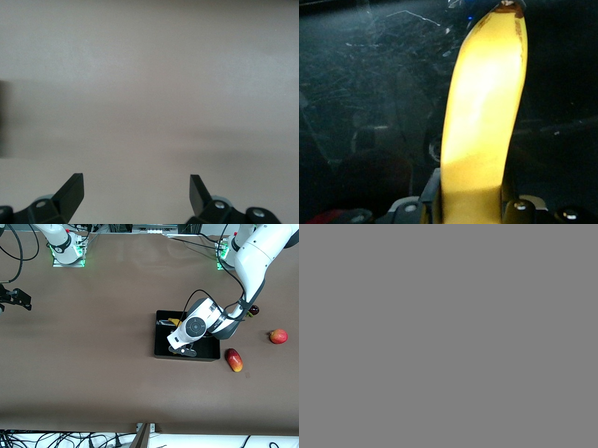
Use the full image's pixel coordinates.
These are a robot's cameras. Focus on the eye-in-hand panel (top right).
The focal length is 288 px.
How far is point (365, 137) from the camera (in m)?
0.194
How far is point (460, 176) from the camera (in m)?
0.133
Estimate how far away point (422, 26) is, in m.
0.172
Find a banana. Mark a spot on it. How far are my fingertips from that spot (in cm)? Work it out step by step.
Where the fingertips would meet: pixel (473, 184), depth ≈ 16.4 cm
Banana: pixel (481, 125), depth ≈ 12.7 cm
Forward = object depth − fingertip depth = 12.7 − 16.4 = -3.7 cm
Right of the fingertips ≈ 0.6 cm
Down from the fingertips ≈ -4.0 cm
Total distance = √(forward² + right² + down²) = √((-3.7)² + 0.6² + (-4.0)²) = 5.5 cm
